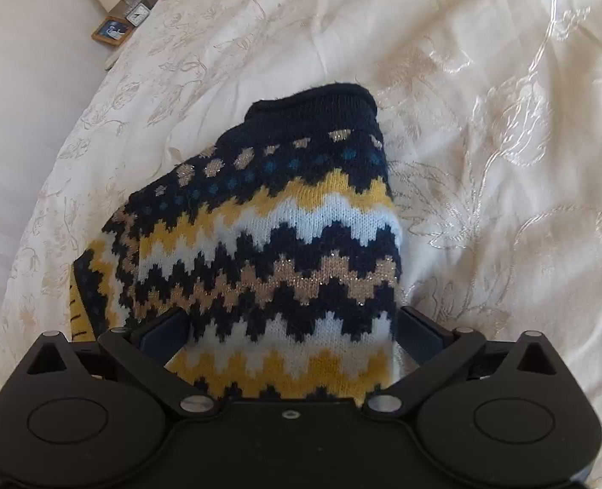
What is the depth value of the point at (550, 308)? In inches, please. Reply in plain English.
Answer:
From the viewpoint of this photo, the point at (550, 308) is 3.7 inches away.
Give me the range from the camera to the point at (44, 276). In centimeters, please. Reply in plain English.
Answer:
The estimated depth of the point at (44, 276) from the camera is 32.4 centimeters.
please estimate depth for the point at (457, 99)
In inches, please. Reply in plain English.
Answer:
The depth of the point at (457, 99) is 5.4 inches.
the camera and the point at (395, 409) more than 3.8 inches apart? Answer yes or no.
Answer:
no
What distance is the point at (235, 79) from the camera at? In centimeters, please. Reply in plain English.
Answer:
From the viewpoint of this photo, the point at (235, 79) is 22.9 centimeters away.
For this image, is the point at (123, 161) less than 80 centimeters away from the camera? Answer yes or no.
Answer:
yes
